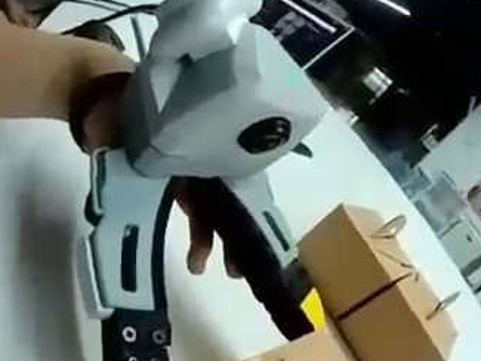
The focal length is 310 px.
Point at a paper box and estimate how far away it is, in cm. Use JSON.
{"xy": [352, 256], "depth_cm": 31.2}
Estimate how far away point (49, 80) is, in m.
0.13
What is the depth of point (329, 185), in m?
0.59
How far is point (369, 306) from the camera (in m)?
0.29
